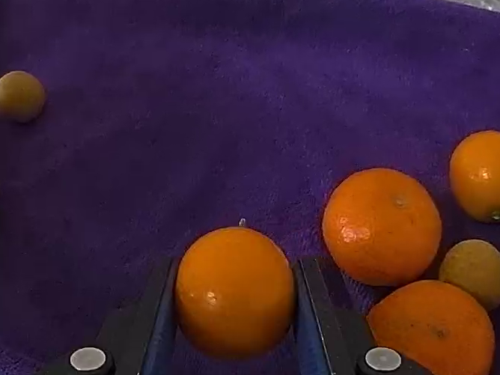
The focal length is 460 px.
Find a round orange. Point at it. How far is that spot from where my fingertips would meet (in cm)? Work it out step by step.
Where the fingertips would meet: at (238, 282), depth ~ 12.9 cm
Round orange: at (382, 224), depth ~ 13.6 cm
Forward = object depth - fingertip depth = 13.6 - 12.9 = 0.7 cm
Right of the fingertips ~ 4.4 cm
Down from the fingertips ~ -1.5 cm
Distance = sqrt(forward**2 + right**2 + down**2) = sqrt(0.7**2 + 4.4**2 + (-1.5)**2) = 4.7 cm
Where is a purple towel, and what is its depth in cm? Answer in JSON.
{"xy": [207, 99], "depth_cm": 21.4}
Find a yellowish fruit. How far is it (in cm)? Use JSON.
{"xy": [473, 265], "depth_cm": 13.0}
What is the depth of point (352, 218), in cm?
14.0
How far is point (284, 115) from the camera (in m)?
0.203
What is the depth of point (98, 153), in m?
0.200
